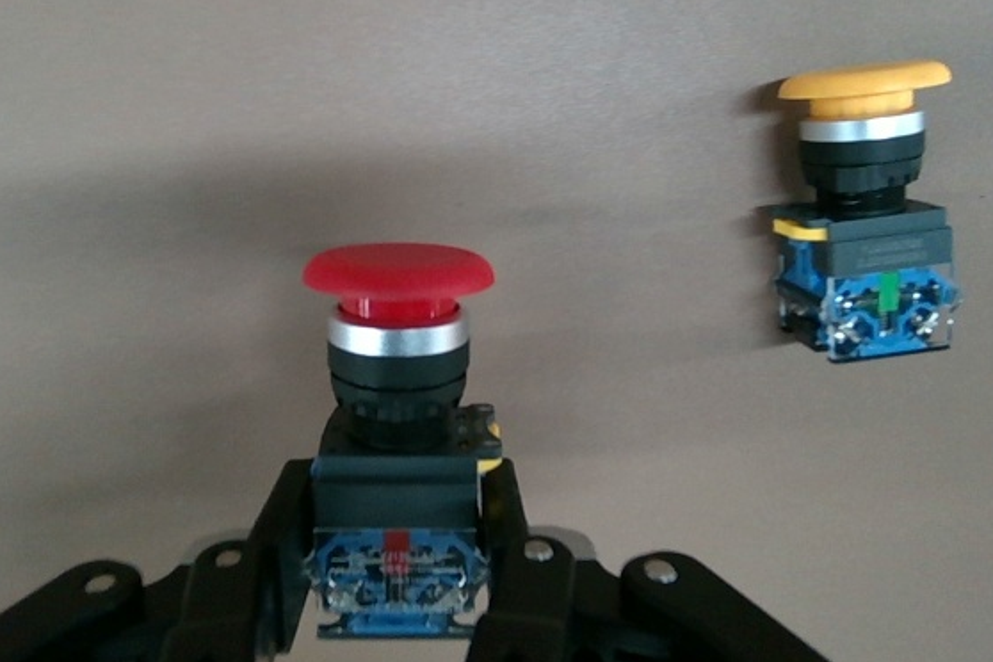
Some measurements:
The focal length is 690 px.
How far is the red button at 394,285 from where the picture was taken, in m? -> 0.131 m
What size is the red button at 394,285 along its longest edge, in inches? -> 1.4 in
